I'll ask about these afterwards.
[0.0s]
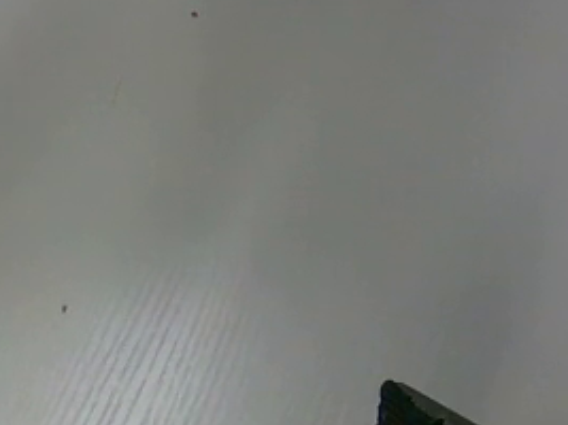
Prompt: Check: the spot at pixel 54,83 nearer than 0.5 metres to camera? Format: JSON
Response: {"answer": true}

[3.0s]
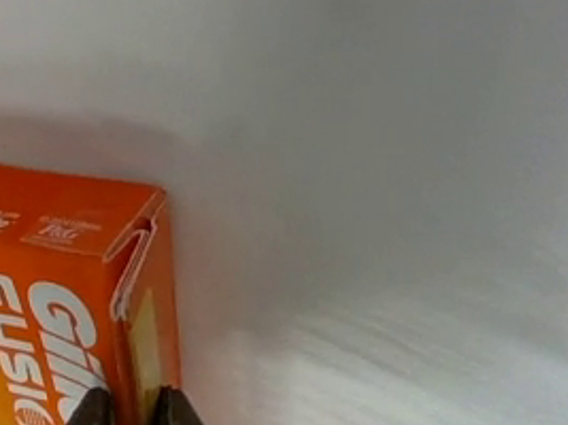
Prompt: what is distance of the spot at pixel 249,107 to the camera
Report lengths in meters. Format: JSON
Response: {"answer_m": 0.13}

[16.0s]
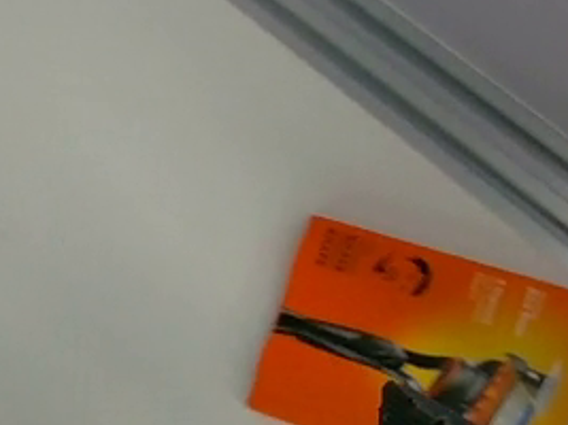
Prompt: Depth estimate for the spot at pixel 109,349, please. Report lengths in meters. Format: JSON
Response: {"answer_m": 0.42}

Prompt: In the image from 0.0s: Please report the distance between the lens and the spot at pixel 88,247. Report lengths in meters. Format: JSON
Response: {"answer_m": 0.35}

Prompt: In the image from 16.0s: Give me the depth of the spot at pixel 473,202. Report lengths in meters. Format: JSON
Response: {"answer_m": 0.44}

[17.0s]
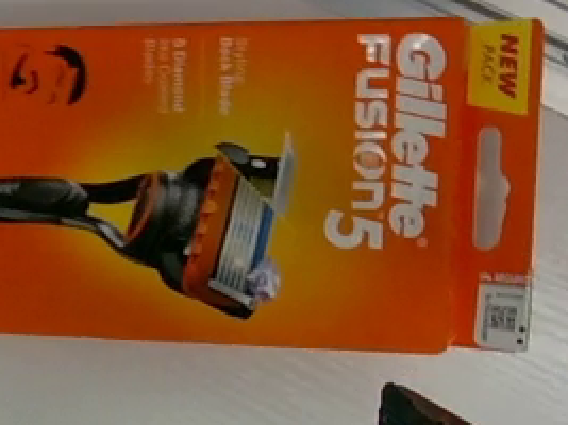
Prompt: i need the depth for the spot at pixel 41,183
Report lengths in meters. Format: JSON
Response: {"answer_m": 0.26}

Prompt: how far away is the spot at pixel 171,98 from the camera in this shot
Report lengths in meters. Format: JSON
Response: {"answer_m": 0.26}

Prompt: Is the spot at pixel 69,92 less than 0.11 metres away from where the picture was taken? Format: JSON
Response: {"answer": false}

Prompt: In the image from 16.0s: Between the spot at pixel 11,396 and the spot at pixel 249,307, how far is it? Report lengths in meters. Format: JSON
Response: {"answer_m": 0.13}

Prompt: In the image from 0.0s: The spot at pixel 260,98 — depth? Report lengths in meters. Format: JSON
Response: {"answer_m": 0.35}

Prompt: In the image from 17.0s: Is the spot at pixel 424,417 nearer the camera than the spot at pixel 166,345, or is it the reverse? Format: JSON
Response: {"answer": "spot at pixel 424,417"}

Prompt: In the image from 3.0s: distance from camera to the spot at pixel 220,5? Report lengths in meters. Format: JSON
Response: {"answer_m": 0.13}

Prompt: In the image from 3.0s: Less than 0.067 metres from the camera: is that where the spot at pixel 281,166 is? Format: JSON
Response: {"answer": false}

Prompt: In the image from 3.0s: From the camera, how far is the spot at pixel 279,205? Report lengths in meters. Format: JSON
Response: {"answer_m": 0.14}

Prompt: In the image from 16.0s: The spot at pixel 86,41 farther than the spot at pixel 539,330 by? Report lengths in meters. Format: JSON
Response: {"answer_m": 0.08}

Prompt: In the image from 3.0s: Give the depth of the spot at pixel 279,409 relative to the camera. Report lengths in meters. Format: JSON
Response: {"answer_m": 0.16}

